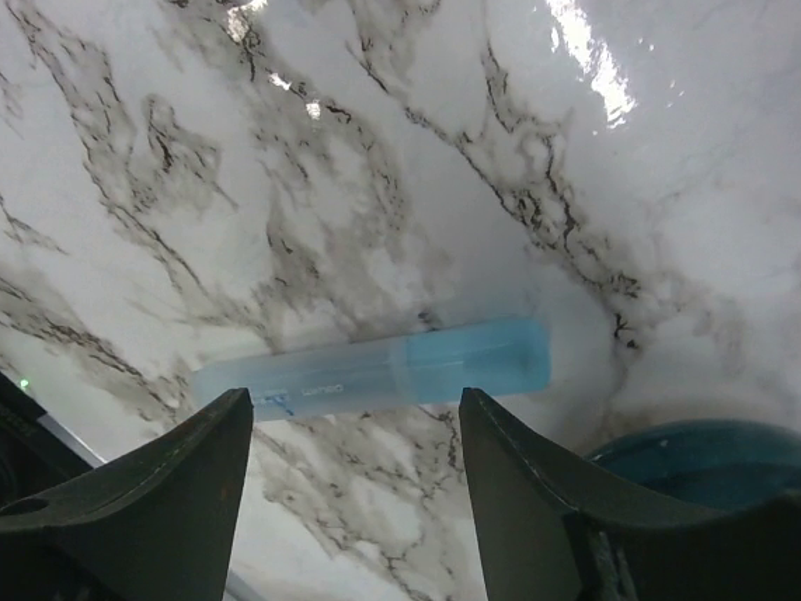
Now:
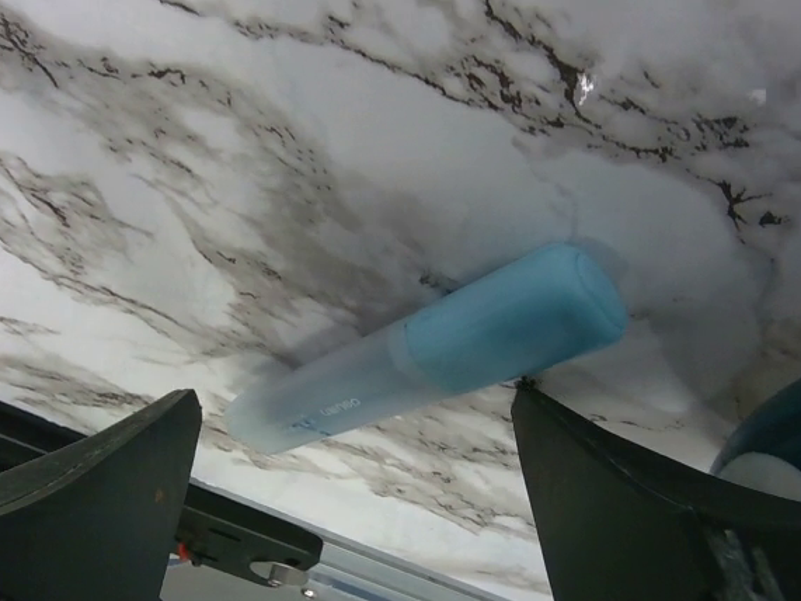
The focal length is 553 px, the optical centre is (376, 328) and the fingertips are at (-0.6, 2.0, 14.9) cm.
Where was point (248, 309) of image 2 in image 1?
[273, 293]
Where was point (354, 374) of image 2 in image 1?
[350, 365]
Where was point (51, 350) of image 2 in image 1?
[39, 266]
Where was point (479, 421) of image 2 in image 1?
[395, 443]
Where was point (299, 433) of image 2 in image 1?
[267, 407]
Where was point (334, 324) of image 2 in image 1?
[334, 327]
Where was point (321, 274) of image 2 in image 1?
[351, 286]
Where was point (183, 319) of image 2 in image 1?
[207, 282]
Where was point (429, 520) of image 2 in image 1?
[298, 535]
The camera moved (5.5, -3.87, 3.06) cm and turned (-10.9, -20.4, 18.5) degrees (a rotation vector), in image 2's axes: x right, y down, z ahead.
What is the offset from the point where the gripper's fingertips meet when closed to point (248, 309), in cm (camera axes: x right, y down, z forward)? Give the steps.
In image 1: (273, 293)
Lens distortion: small
With the camera's turn undone = (273, 293) rotated by (10.9, 20.4, -18.5) degrees = (446, 190)
Parallax in x = 446 - 248 = 198 px
Pixels from centre = 446 - 376 = 70 px
Depth = (focal length * move right - pixels from centre * move ahead) / parallax = (553 * 5.5 - 70 * 3.06) / 198 = (3041.5 - 214.2) / 198 = 2827.3 / 198 = 14.3 cm
Right of the camera = (x - centre x) * depth / focal length = (248 - 376) * 14.3 / 553 = -3.3 cm
Down from the camera = (y - centre y) * depth / focal length = (309 - 328) * 14.3 / 553 = -0.5 cm
From the fingertips = (right, down, depth) - fingertips = (-3.3, -0.5, 14.3) - (-0.6, 2.0, 14.9) = (-2.7, -2.5, -0.6) cm
Between the fingers? no
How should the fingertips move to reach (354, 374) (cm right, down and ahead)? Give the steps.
In image 1: (350, 365)
Lens distortion: small
With the camera's turn undone = (350, 365) rotated by (10.9, 20.4, -18.5) degrees = (546, 233)
Parallax in x = 546 - 354 = 192 px
Pixels from centre = 546 - 376 = 170 px
Depth = (focal length * move right - pixels from centre * move ahead) / parallax = (553 * 5.5 - 170 * 3.06) / 192 = (3041.5 - 520.2) / 192 = 2521.3 / 192 = 13.1 cm
Right of the camera = (x - centre x) * depth / focal length = (354 - 376) * 13.1 / 553 = -0.5 cm
Down from the camera = (y - centre y) * depth / focal length = (374 - 328) * 13.1 / 553 = 1.1 cm
From the fingertips = (right, down, depth) - fingertips = (-0.5, 1.1, 13.1) - (-0.6, 2.0, 14.9) = (0.1, -0.9, -1.8) cm
Between the fingers? no
